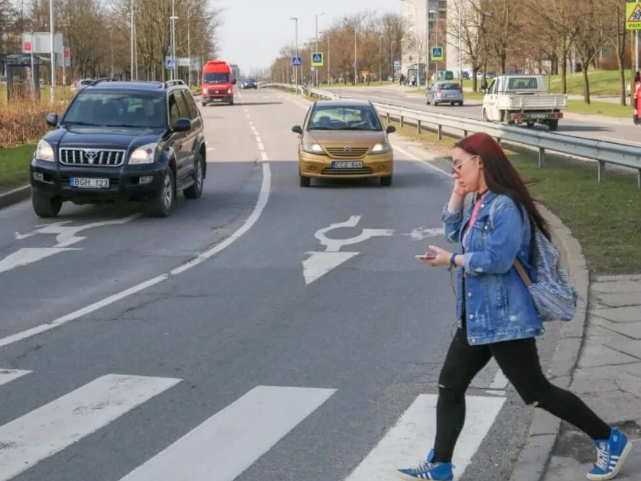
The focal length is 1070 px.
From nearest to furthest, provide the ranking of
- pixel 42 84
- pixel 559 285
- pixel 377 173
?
1. pixel 559 285
2. pixel 377 173
3. pixel 42 84

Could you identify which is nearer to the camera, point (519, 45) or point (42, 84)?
point (42, 84)

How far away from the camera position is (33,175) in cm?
1535

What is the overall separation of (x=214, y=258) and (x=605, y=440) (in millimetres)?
7885

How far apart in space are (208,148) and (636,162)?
57.7 feet

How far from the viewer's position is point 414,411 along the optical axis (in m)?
6.30

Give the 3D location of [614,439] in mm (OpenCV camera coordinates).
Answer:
(1335, 903, 4879)

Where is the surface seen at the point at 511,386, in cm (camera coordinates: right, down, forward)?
(122, 93, 686)

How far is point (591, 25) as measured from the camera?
2133 inches

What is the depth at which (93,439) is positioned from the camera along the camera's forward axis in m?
5.75

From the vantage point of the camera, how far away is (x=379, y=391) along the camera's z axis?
6.76 metres

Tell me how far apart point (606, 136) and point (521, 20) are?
113 ft

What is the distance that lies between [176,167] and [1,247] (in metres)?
3.95

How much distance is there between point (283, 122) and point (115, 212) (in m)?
29.7

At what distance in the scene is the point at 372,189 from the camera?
19969mm

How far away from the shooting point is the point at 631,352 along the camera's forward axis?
7331 mm

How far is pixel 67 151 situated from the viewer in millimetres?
15274

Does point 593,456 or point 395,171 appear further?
point 395,171

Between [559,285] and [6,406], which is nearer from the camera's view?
[559,285]

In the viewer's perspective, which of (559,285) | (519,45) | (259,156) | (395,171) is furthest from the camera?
(519,45)

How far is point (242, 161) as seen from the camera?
27.2 meters

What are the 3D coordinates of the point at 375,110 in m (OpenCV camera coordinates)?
(1.10, -2.60, 21.49)

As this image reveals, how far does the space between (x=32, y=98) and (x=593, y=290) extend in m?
26.4
